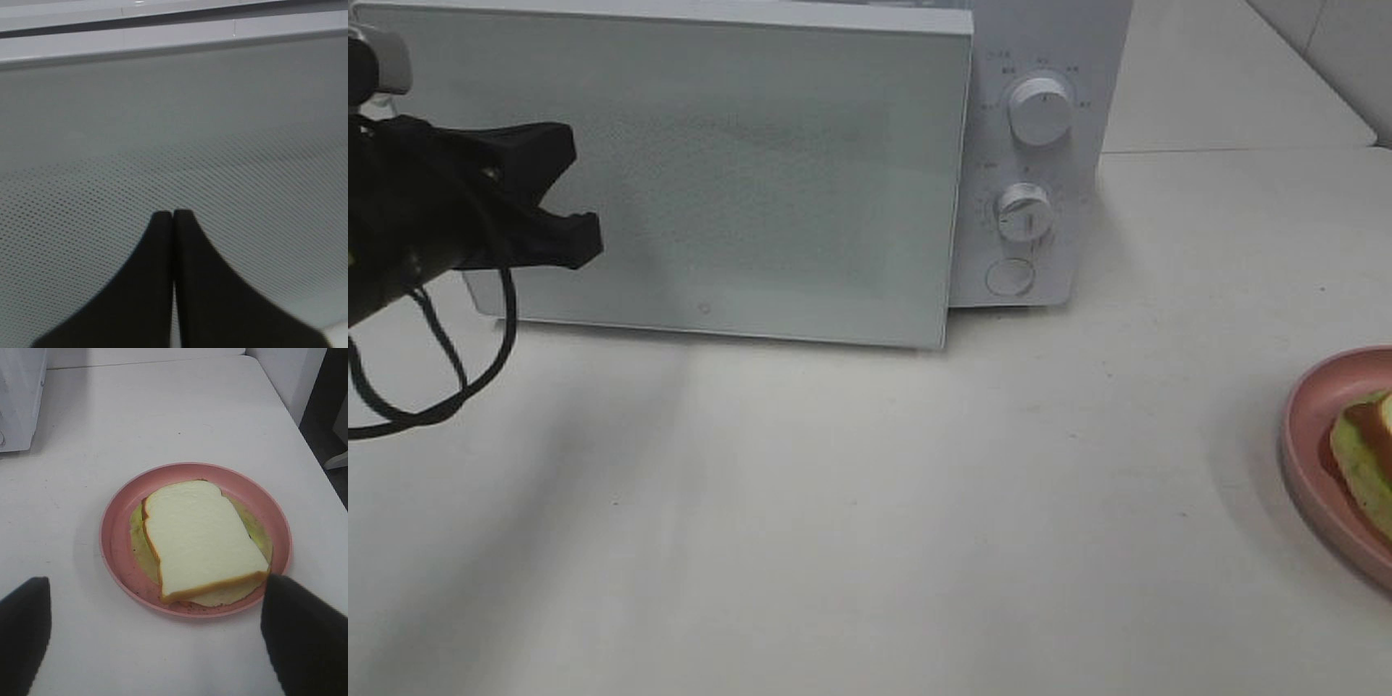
is the sandwich at (204,537) left of the jaws
(yes/no)
No
how much to nudge the hand left or right for the round pink plate at (121,552)
In millimetres, please.
34 left
would 500 mm of forward travel leave the gripper short of the sandwich at (204,537)
(yes/no)
No
How far must the jaws travel forward to reach the level of the round pink plate at (121,552) in millimetres? Leave out the unit.
264
